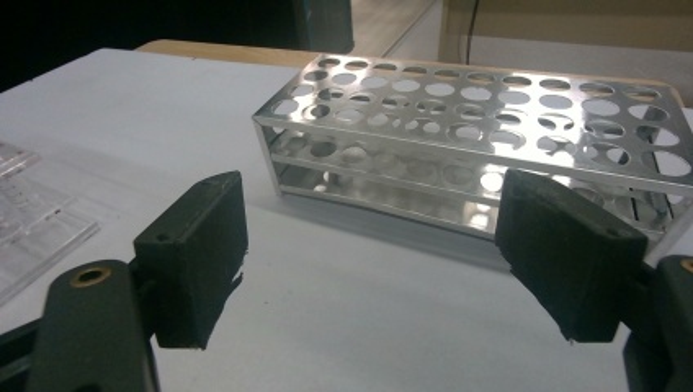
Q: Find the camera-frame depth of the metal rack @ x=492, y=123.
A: 20.3 cm.
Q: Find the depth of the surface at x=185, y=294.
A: 6.8 cm.
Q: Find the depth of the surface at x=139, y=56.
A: 54.9 cm.
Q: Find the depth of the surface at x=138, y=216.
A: 28.0 cm.
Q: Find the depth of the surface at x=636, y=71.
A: 181.9 cm.
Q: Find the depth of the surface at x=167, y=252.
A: 6.6 cm.
